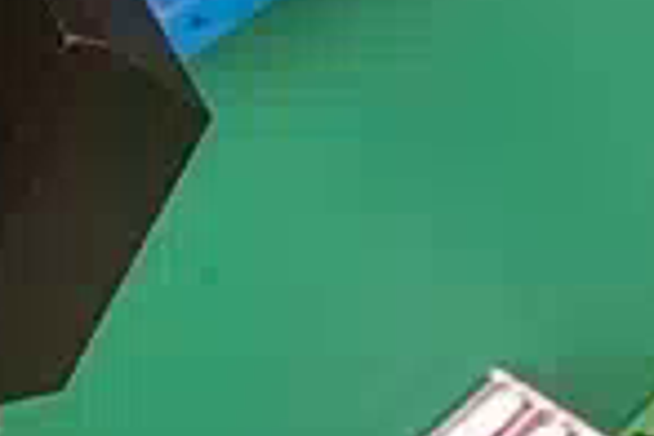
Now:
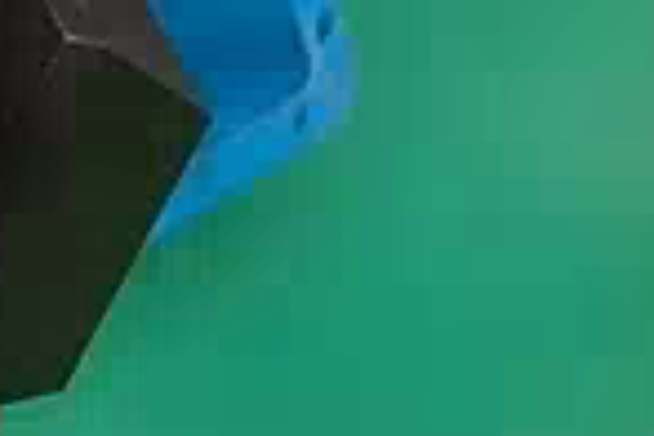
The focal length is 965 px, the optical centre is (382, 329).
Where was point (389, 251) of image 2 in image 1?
out of view
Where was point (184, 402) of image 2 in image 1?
[413, 83]
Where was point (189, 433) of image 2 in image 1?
[417, 113]
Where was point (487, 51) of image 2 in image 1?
out of view
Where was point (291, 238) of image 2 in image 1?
out of view
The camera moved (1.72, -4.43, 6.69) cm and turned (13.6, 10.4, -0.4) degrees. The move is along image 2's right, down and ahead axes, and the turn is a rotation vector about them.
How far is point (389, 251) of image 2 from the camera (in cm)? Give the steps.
Match in image 1: out of view, so can't triangulate
Depth ≈ 54.9 cm
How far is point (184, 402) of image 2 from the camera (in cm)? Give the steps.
Match in image 1: (413, 83)
Lens distortion: small
With the camera's turn undone = (413, 83) rotated by (-13.6, -10.4, 0.4) degrees = (239, 316)
Parallax in y = 316 - 402 = -86 px
Pixels from centre = 316 - 329 = -13 px
Depth = (focal length * move down - pixels from centre * move ahead) / parallax = (965 * (-4.43) - (-13) * 6.69) / (-86) = (-4274.95 - (-86.97)) / (-86) = -4187.98 / (-86) = 48.7 cm
